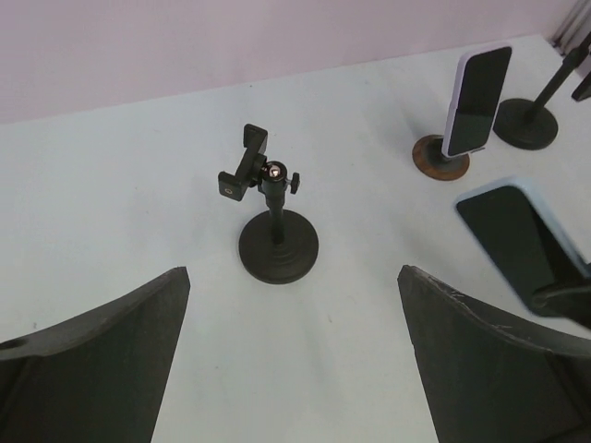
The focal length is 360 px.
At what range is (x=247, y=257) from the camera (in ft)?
1.619

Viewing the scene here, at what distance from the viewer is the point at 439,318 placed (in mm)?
106

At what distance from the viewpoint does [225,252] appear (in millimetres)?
509

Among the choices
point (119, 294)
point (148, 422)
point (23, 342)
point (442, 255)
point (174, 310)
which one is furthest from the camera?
point (442, 255)

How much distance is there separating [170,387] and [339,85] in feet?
1.865

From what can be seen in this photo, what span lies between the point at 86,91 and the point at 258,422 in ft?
1.903

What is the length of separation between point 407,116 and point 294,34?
244mm

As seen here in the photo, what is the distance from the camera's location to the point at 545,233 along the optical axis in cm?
30.6

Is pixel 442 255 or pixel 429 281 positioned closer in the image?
pixel 429 281

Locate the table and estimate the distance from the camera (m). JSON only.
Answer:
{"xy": [120, 194], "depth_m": 0.551}

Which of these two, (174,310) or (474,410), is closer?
(474,410)

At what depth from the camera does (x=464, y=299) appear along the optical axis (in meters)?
0.102

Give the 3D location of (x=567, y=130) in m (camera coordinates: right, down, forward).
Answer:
(0.479, -0.168, 0.637)

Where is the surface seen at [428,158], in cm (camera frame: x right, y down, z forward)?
(21.1, -10.8, 58.4)

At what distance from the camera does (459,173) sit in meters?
0.578

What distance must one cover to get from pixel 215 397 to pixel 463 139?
47.4 centimetres

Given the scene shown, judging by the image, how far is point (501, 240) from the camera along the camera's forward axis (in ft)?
1.122

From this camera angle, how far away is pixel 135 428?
0.099m
